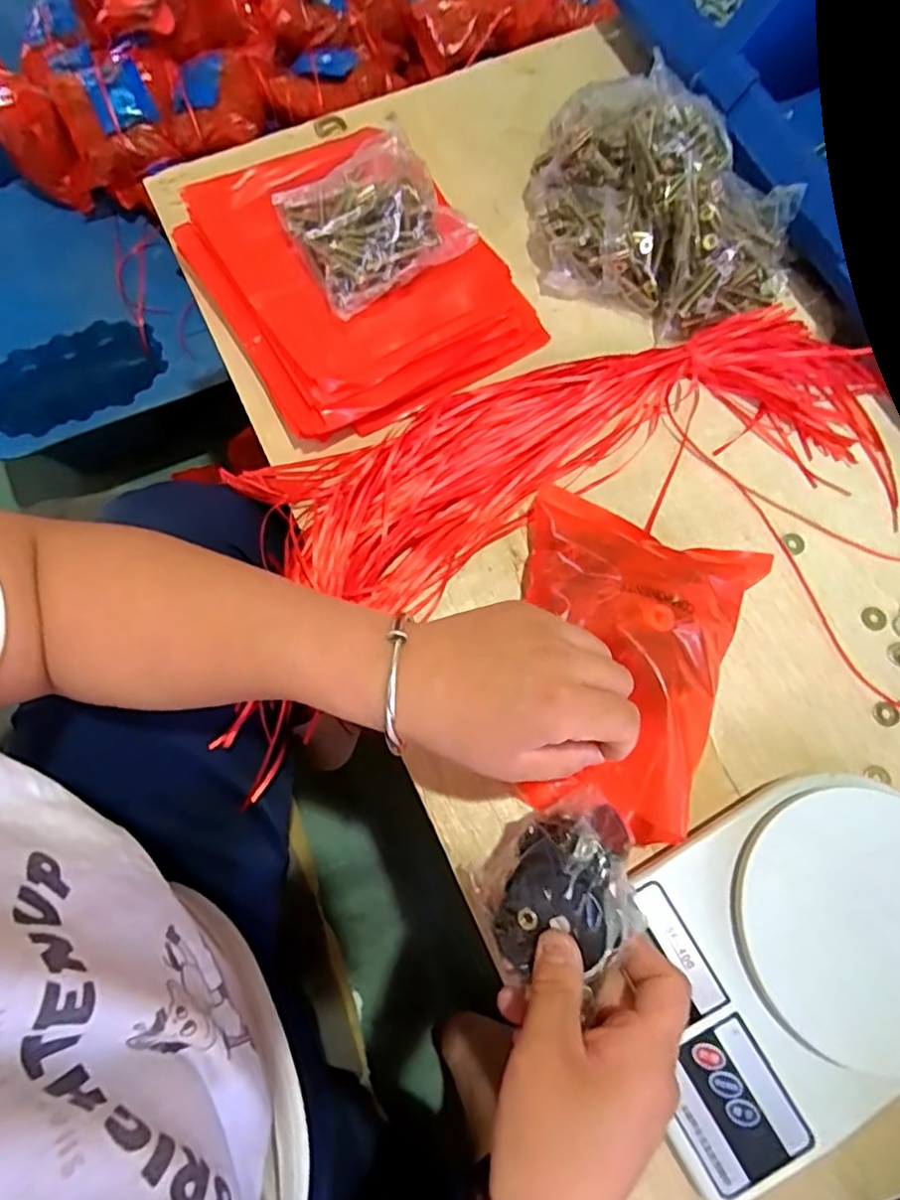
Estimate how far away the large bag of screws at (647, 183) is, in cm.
45.9
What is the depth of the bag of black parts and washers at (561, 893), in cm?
31.5
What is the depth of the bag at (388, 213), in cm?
44.1
